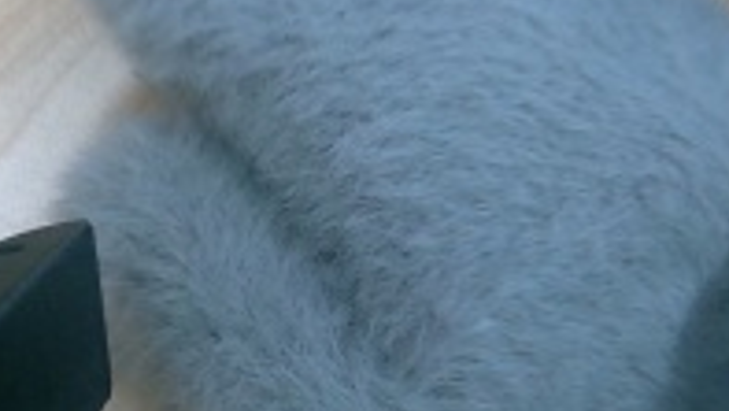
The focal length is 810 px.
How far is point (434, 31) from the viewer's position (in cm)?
10.0

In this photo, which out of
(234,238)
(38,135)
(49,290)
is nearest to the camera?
(49,290)

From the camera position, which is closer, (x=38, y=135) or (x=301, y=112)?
(x=301, y=112)

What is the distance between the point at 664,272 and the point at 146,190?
0.230ft

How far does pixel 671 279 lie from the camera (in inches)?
3.68

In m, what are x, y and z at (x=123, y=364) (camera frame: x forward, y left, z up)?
(0.128, 0.039, -0.026)

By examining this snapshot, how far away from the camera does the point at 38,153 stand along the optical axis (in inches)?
5.82

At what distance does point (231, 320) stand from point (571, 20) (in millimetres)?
56

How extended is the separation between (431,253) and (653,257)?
0.03 m

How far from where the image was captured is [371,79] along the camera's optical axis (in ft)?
0.33

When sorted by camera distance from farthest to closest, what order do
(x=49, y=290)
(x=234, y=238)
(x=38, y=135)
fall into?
(x=38, y=135)
(x=234, y=238)
(x=49, y=290)

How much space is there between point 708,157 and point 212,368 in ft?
0.21

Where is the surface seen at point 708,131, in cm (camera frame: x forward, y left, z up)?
(9.8, -4.2, 0.9)

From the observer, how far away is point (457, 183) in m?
0.10

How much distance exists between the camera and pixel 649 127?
0.10 m

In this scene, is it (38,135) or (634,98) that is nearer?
(634,98)

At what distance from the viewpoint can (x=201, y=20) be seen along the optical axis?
0.11m

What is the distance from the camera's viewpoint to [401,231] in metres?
0.10

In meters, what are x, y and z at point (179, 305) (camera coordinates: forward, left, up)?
(0.105, 0.024, -0.013)

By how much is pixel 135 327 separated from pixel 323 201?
0.04 m

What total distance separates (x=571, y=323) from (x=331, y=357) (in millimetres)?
29

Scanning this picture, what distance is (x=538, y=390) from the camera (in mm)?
90

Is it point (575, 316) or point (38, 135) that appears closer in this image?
point (575, 316)
